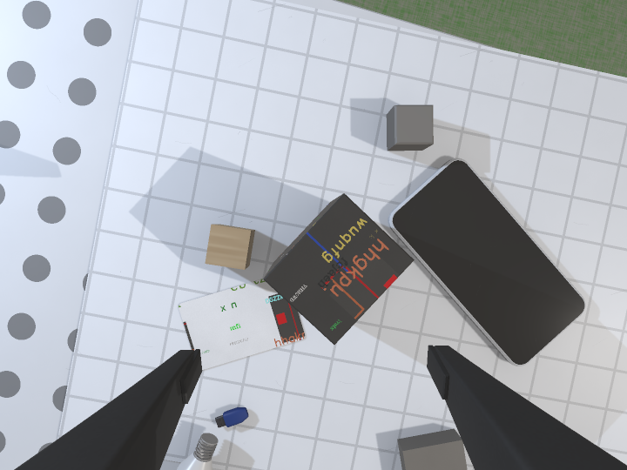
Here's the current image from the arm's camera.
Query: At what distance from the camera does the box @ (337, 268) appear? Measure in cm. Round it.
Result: Roughly 22 cm from the viewpoint.
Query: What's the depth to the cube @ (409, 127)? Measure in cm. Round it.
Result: The depth is 28 cm.
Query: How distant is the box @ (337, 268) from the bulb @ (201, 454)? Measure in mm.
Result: They're about 185 mm apart.
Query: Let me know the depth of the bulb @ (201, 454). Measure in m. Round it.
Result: Close to 0.29 m.
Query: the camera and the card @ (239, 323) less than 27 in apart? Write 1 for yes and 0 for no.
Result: 1
